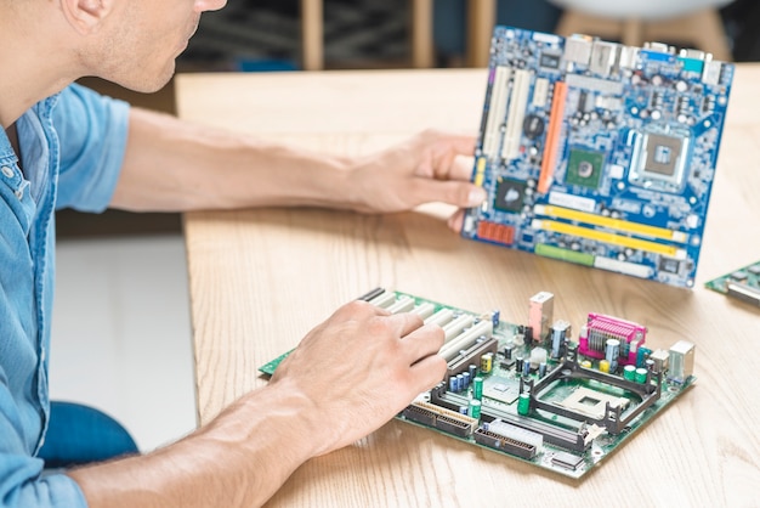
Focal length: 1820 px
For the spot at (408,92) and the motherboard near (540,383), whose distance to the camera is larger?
spot at (408,92)
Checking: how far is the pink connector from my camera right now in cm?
145
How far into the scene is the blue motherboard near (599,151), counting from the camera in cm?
160
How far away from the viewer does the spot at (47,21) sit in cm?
140
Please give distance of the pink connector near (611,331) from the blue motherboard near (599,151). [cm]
21
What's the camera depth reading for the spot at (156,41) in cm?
146
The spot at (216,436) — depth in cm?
134
